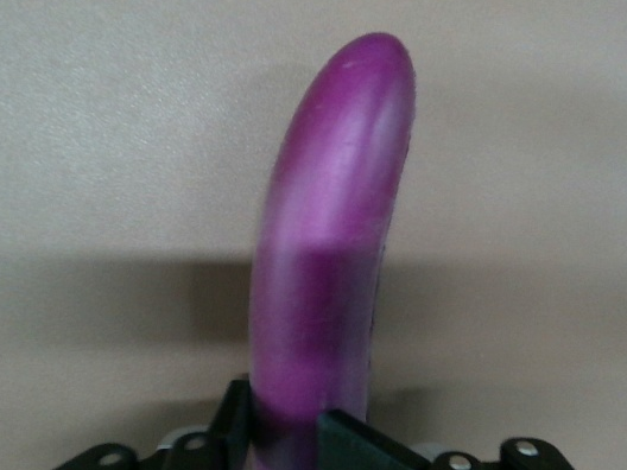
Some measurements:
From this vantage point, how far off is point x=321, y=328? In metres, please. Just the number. 0.131
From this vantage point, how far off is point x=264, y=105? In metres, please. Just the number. 0.162
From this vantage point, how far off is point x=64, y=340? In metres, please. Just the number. 0.152
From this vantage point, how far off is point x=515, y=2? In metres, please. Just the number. 0.182
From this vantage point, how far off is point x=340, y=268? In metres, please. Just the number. 0.129
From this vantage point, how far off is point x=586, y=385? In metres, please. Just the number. 0.210
